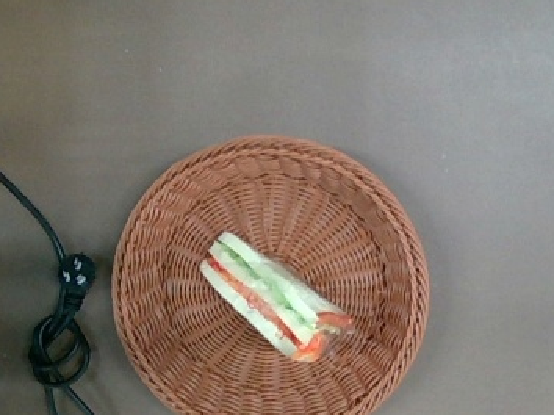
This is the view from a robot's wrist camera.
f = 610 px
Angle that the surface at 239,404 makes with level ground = 53°
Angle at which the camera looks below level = 82°
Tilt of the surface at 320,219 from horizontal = 0°
